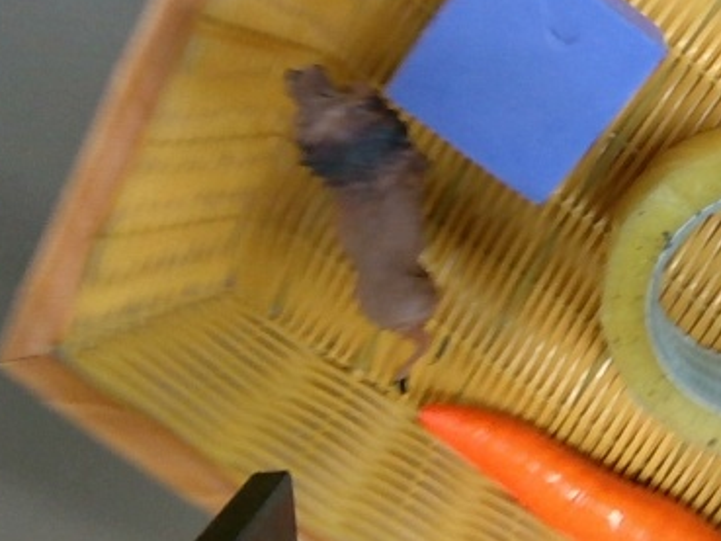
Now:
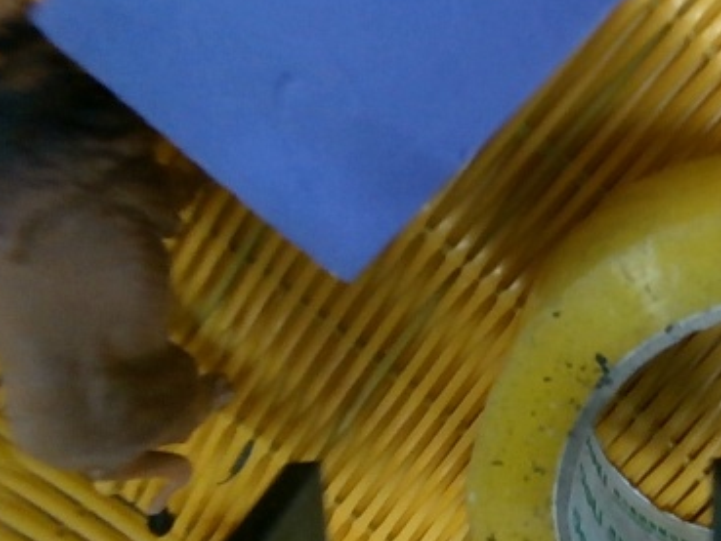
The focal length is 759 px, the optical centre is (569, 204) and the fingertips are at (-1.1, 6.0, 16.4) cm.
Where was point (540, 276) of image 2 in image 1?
[616, 212]
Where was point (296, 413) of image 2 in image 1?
[474, 313]
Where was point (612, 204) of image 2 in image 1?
[656, 164]
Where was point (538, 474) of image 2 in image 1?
[638, 300]
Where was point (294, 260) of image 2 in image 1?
[468, 221]
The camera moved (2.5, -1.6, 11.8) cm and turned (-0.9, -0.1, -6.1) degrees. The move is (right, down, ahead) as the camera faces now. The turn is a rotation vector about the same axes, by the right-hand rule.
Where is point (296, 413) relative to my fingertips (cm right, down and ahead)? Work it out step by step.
Same point in image 1: (474, 313)
Lens distortion: small
With the camera's turn undone = (474, 313) rotated by (0.9, 0.1, 6.1) degrees = (465, 290)
Shift in x = 465 - 296 = 169 px
Pixels from centre = 465 - 569 = -104 px
Depth = (focal length · move right - pixels from centre · move ahead) / shift = (759 · 2.5 - (-104) · 11.8) / 169 = (1897.5 - (-1227.2)) / 169 = 3124.7 / 169 = 18.5 cm
Right of the camera = (x - centre x) · depth / focal length = (296 - 569) · 18.5 / 759 = -6.7 cm
Down from the camera = (y - centre y) · depth / focal length = (413 - 204) · 18.5 / 759 = 5.1 cm
From the fingertips = (right, down, depth) - fingertips = (-6.7, 5.1, 18.5) - (-1.1, 6.0, 16.4) = (-5.6, -0.9, 2.1) cm
Between the fingers? no
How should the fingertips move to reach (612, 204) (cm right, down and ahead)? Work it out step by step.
Same point in image 1: (656, 164)
Lens distortion: small
With the camera's turn undone = (656, 164) rotated by (0.9, 0.1, 6.1) degrees = (662, 162)
Shift in x = 662 - 612 = 50 px
Pixels from centre = 662 - 569 = 93 px
Depth = (focal length · move right - pixels from centre · move ahead) / shift = (759 · 2.5 - 93 · 11.8) / 50 = (1897.5 - 1097.4) / 50 = 800.1 / 50 = 16.0 cm
Right of the camera = (x - centre x) · depth / focal length = (612 - 569) · 16.0 / 759 = 0.9 cm
Down from the camera = (y - centre y) · depth / focal length = (204 - 204) · 16.0 / 759 = 0.0 cm
From the fingertips = (right, down, depth) - fingertips = (0.9, 0.0, 16.0) - (-1.1, 6.0, 16.4) = (2.0, -6.0, -0.4) cm
Between the fingers? no
